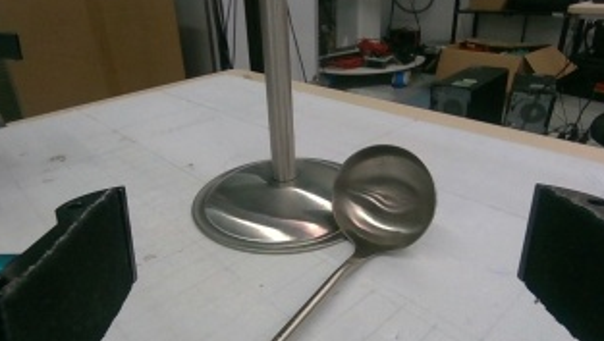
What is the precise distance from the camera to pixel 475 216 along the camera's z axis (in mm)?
301

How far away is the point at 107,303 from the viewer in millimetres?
79

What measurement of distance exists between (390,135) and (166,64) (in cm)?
191.8

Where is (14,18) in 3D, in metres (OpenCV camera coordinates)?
(-1.179, -0.625, 1.674)

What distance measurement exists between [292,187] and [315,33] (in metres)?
2.608

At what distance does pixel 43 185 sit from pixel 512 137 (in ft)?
1.485

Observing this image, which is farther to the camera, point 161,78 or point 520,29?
point 520,29

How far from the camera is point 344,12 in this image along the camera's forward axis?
121.98 inches

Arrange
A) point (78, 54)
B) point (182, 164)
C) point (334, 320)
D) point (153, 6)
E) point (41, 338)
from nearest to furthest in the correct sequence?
point (41, 338), point (334, 320), point (182, 164), point (78, 54), point (153, 6)

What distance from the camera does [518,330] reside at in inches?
8.26

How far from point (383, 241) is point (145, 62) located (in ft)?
6.722

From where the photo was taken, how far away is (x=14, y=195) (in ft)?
1.194

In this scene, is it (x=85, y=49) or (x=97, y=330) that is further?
(x=85, y=49)

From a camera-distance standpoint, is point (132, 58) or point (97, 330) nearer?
point (97, 330)

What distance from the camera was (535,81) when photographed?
1.647 meters

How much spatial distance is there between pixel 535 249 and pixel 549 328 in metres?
0.156

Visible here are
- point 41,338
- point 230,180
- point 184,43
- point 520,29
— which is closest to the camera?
point 41,338

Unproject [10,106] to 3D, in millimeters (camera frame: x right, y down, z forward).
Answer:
(-1722, -377, 2395)

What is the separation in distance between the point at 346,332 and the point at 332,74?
2940mm

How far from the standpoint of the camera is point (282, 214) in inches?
11.68

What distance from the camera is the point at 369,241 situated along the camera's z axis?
26.8 cm

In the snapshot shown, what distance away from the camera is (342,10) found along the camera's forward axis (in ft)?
10.201

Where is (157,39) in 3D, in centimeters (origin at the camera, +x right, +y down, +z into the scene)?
(-71.5, -64.6, 205.5)
